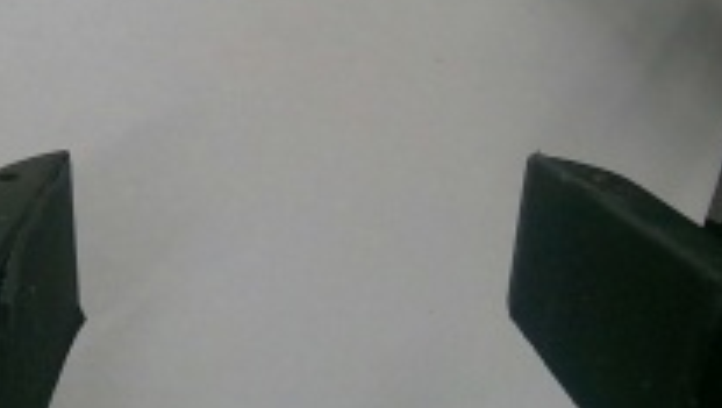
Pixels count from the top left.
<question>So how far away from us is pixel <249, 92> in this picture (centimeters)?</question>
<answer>21.1 cm</answer>
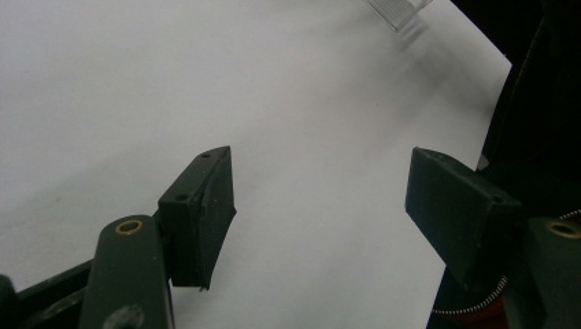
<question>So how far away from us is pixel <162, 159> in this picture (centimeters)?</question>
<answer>15.3 cm</answer>
